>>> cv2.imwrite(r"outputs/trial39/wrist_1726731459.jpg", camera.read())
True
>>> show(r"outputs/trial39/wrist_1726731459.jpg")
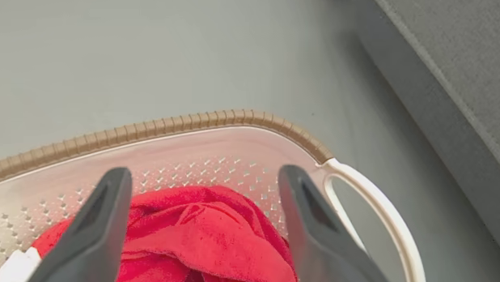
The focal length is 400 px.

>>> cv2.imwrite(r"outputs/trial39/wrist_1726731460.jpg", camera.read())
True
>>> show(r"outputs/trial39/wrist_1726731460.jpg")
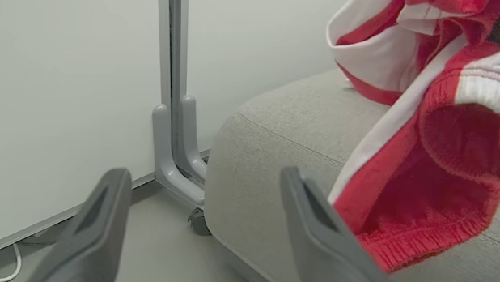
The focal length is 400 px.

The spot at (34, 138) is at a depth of 65.1 cm.
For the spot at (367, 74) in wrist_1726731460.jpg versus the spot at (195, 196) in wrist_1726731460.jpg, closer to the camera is the spot at (367, 74) in wrist_1726731460.jpg.
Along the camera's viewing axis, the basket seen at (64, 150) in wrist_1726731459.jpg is 23.2 cm out.
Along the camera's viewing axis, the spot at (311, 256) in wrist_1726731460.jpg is 7.9 cm out.
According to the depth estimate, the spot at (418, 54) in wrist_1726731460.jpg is 20.7 cm from the camera.
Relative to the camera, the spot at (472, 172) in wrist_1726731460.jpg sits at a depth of 19.9 cm.
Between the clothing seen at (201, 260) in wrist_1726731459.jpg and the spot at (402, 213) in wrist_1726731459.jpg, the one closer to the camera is the clothing seen at (201, 260) in wrist_1726731459.jpg.
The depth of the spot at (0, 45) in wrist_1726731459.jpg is 43.2 cm.
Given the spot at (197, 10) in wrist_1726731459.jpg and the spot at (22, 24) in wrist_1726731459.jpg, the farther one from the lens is the spot at (197, 10) in wrist_1726731459.jpg.
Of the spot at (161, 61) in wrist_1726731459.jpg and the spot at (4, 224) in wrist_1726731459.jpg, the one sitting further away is the spot at (161, 61) in wrist_1726731459.jpg.
